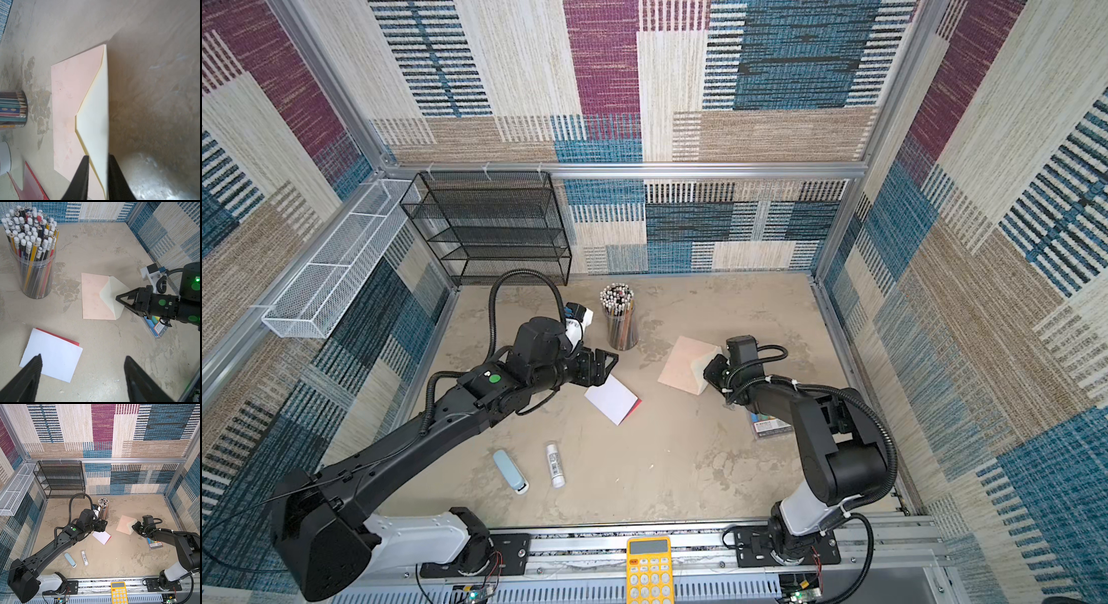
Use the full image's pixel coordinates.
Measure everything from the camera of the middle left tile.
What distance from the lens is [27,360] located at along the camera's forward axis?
0.233 metres

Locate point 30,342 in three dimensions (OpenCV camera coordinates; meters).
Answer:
(-0.158, 0.086, 0.235)

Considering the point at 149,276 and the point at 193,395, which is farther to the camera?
the point at 193,395

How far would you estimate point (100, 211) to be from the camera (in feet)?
1.816

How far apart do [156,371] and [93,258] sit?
42.4 cm

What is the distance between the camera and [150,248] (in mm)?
695

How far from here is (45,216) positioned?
0.548ft

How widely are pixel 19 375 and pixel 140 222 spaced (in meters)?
0.832

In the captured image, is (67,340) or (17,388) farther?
(67,340)

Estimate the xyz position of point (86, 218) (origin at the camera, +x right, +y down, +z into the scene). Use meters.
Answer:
(-0.068, -0.388, 0.543)

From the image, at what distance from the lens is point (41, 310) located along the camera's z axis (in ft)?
0.953

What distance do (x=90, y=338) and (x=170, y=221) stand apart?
63.9 centimetres

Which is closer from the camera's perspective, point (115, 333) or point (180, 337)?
point (115, 333)

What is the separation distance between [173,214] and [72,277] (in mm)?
562

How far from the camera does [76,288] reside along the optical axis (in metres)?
0.367

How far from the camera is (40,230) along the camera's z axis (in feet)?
0.509

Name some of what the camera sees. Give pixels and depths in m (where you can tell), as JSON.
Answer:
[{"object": "marker pack", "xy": [158, 326]}, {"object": "letter", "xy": [53, 354], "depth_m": 0.251}]

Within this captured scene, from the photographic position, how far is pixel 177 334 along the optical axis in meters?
0.499
